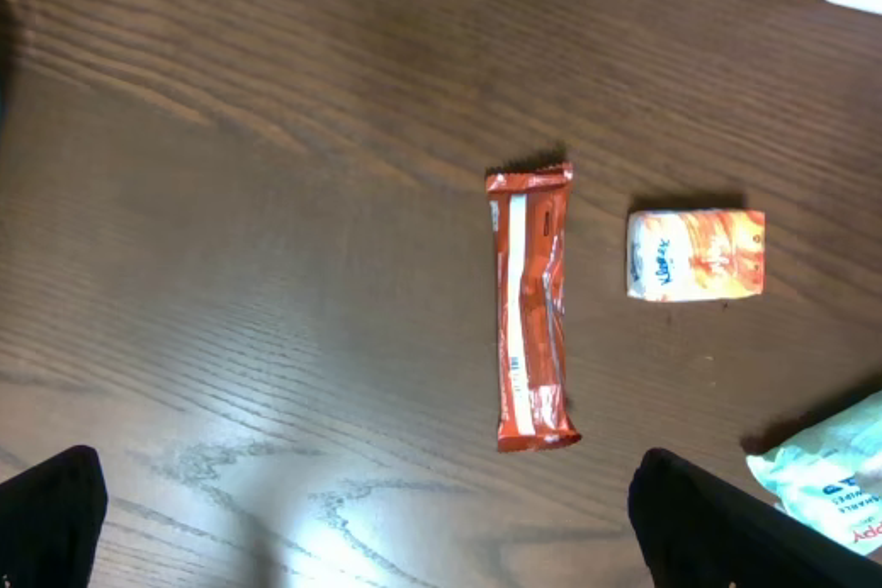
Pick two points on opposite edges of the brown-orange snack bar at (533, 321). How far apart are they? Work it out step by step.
True span ~ 17.8 cm
Endpoints: (529, 173), (537, 448)
Apparent span = sqrt((537 - 529)**2 + (448 - 173)**2) = 275 px
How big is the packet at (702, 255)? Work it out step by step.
True span ~ 7.8 cm
Endpoints: (629, 255), (763, 255)
Apparent span = 763 - 629 = 134 px
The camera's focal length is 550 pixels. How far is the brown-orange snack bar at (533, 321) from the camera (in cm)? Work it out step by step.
Distance = focal length * true span / apparent span = 550 * 17.8 / 275 = 35.6 cm
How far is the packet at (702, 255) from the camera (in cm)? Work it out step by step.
Distance = focal length * true span / apparent span = 550 * 7.8 / 134 = 32.0 cm
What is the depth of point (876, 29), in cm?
35.0
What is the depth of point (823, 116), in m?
0.354
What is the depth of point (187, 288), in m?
0.353
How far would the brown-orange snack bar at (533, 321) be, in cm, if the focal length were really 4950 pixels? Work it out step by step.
Distance = focal length * true span / apparent span = 4950 * 17.8 / 275 = 320.4 cm
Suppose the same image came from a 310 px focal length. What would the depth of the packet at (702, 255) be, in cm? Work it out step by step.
Distance = focal length * true span / apparent span = 310 * 7.8 / 134 = 18.0 cm
